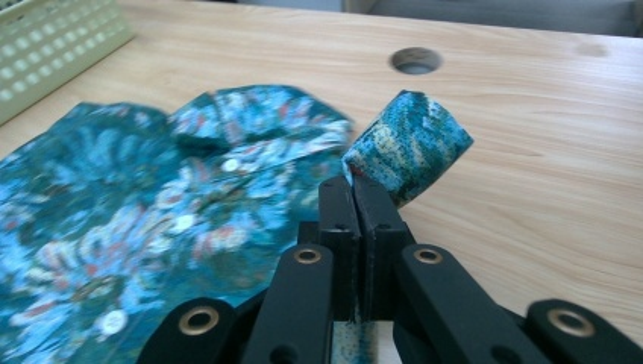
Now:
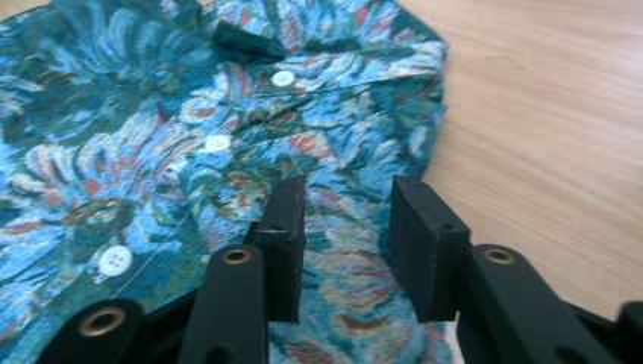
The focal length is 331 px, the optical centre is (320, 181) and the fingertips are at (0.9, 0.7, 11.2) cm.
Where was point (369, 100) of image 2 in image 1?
[294, 173]
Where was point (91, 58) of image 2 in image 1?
[85, 170]
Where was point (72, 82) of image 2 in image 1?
[71, 190]
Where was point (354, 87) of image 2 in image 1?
[283, 164]
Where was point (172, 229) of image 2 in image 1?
[155, 291]
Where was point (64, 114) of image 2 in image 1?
[66, 216]
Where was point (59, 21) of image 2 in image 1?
[59, 146]
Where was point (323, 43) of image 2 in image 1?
[258, 134]
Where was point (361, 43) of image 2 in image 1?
[286, 130]
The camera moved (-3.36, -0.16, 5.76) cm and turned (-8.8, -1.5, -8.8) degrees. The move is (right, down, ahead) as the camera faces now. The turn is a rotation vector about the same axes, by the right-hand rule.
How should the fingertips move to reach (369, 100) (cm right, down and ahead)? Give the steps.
In image 1: (294, 173)
Lens distortion: small
With the camera's turn undone = (294, 173) rotated by (8.8, 1.5, 8.8) degrees = (308, 118)
Disparity in x = 308 − 369 = -61 px
Pixels from centre = 308 − 320 = -12 px
Depth = (focal length × move right − pixels from centre × move ahead) ÷ disparity = (331 × (-3.36) − (-12) × 5.76) ÷ (-61) = (-1112.16 − (-69.12)) ÷ (-61) = -1043.04 ÷ (-61) = 17.1 cm
Right of the camera = (x − centre x) × depth ÷ focal length = (369 − 320) × 17.1 ÷ 331 = 2.5 cm
Down from the camera = (y − centre y) × depth ÷ focal length = (100 − 181) × 17.1 ÷ 331 = -4.2 cm
From the fingertips = (right, down, depth) − fingertips = (2.5, -4.2, 17.1) − (0.9, 0.7, 11.2) = (1.6, -4.9, 5.9) cm
Is that point where the fingertips would close? no
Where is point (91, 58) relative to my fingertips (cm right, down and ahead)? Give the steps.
In image 1: (85, 170)
Lens distortion: small
With the camera's turn undone = (85, 170) rotated by (8.8, 1.5, 8.8) degrees = (100, 84)
Disparity in y = 84 − 58 = 26 px
Pixels from centre = 84 − 181 = -97 px
Depth = (focal length × move down − pixels from centre × move ahead) ÷ disparity = (331 × (-0.16) − (-97) × 5.76) ÷ 26 = (-52.96 − (-558.72)) ÷ 26 = 505.76 ÷ 26 = 19.5 cm
Right of the camera ≈ -13.7 cm
Down from the camera ≈ -7.4 cm
From the fingertips = (right, down, depth) − fingertips = (-13.7, -7.4, 19.5) − (0.9, 0.7, 11.2) = (-14.6, -8.1, 8.3) cm
Is that point where the fingertips would close? no
